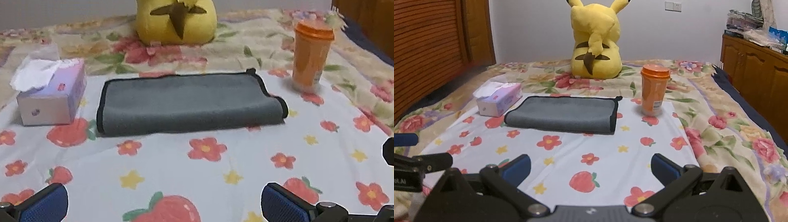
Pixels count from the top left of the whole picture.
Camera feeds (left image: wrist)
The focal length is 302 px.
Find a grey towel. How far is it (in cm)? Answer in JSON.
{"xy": [188, 103], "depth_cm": 49.9}
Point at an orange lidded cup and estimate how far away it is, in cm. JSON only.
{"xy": [312, 57], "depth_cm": 52.4}
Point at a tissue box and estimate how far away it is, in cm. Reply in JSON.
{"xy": [53, 95], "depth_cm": 45.2}
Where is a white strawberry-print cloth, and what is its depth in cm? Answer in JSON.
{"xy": [172, 180], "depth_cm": 36.7}
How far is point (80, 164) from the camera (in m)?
0.39
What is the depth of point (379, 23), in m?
1.39
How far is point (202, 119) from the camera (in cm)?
45.9
